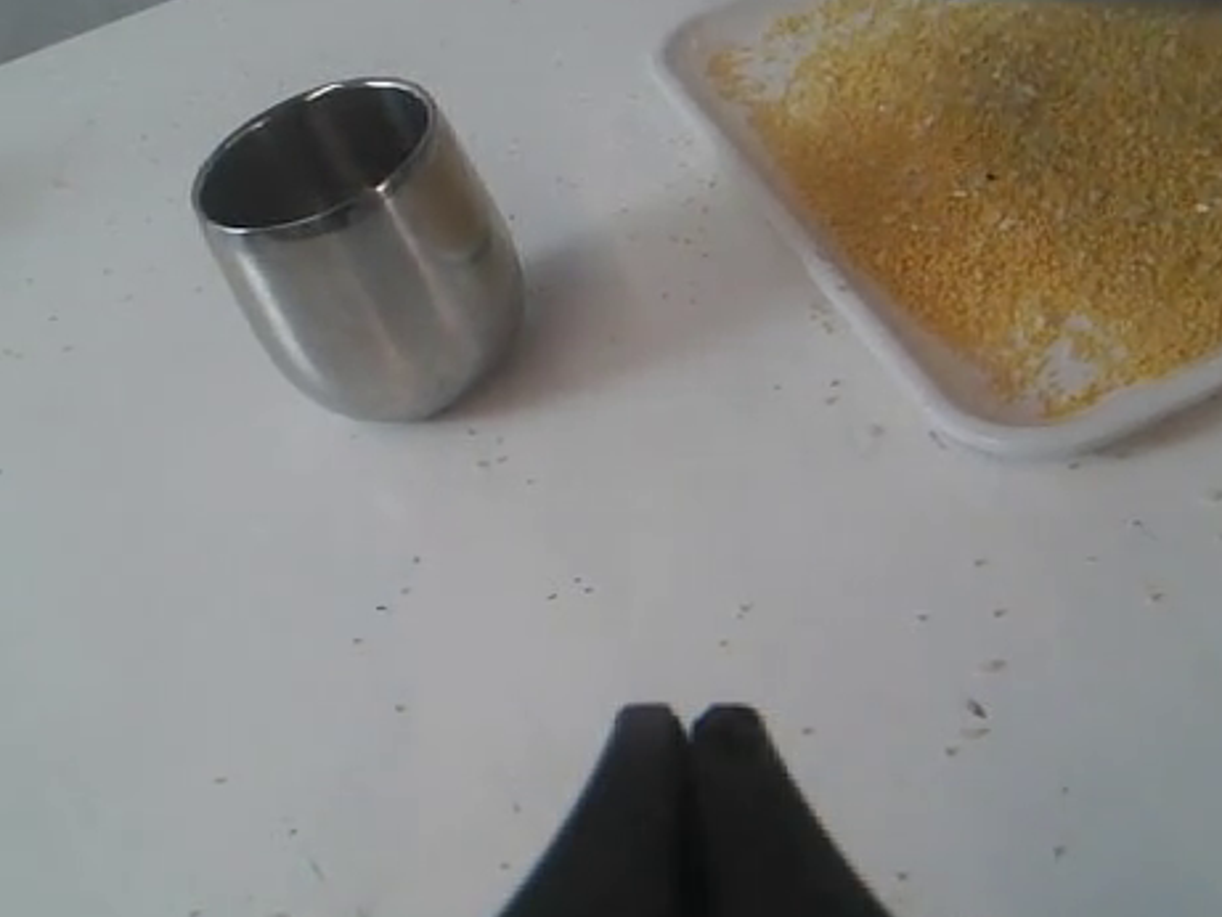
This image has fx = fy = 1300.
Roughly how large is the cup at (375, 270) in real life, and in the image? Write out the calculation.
Physical size ~ 9.6 cm
Edge pixels: (280, 103), (449, 400)
Size in the image = sqrt((449 - 280)**2 + (400 - 103)**2) = 342 px
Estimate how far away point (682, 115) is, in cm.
44.6
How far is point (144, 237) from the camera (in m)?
0.49
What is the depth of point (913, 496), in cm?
30.6
